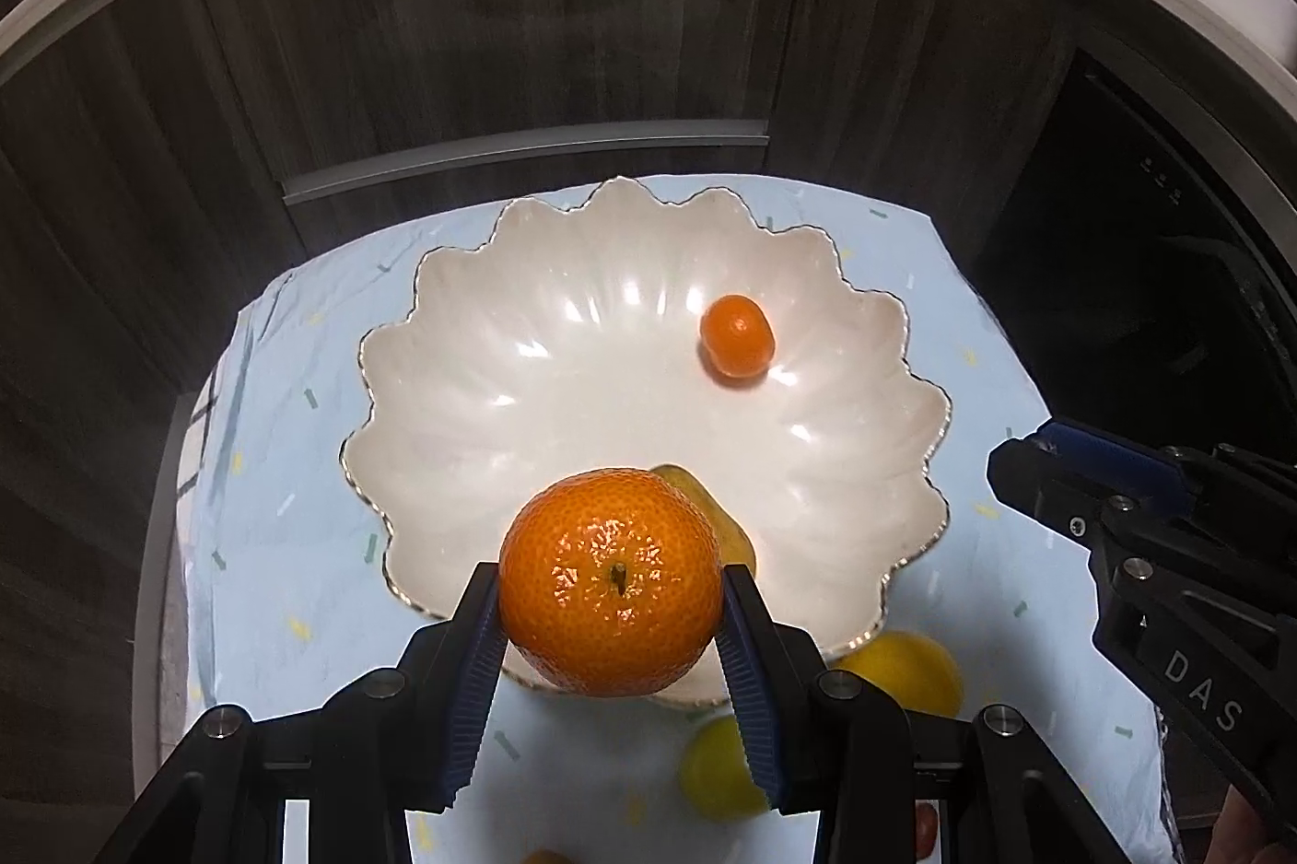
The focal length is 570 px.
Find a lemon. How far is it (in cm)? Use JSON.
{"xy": [717, 783], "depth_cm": 18.9}
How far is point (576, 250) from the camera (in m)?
0.324
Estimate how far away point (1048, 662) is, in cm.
23.2
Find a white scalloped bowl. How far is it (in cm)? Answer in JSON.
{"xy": [543, 355], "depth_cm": 32.6}
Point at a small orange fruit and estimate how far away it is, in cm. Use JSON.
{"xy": [609, 563], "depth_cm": 9.8}
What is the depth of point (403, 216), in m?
0.624
